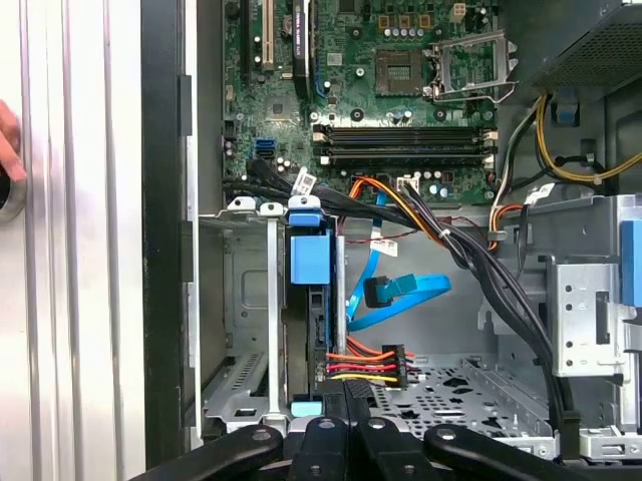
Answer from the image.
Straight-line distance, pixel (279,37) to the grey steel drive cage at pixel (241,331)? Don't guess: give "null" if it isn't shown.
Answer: 10.6 inches.
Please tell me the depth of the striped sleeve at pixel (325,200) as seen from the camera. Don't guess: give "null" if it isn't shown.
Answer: null
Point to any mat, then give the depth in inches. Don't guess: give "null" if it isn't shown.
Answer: null
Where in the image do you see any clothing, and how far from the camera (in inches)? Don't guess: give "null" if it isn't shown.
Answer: null
